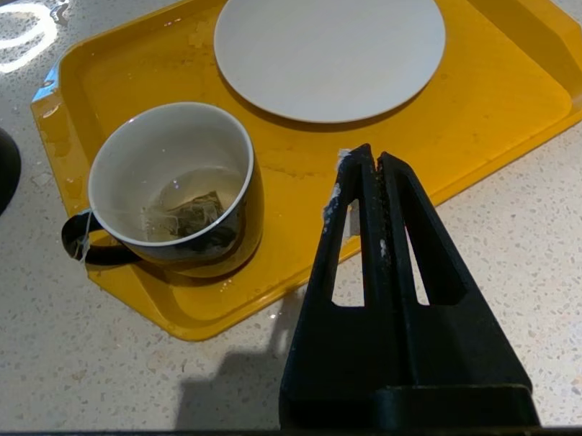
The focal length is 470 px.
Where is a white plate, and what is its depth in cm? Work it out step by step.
Pixel: (329, 37)
Endpoints: (213, 39), (445, 39)
Span in the image = 445 − 213 = 232 px
True span ≈ 20.2 cm
Distance = focal length × true span / span in the image = 470 × 20.2 / 232 = 40.9 cm
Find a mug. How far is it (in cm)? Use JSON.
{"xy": [176, 188], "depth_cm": 31.5}
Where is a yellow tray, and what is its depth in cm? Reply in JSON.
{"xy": [505, 97], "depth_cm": 40.1}
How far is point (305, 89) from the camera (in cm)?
39.5
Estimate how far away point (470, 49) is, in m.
0.43
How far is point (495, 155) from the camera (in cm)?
37.1
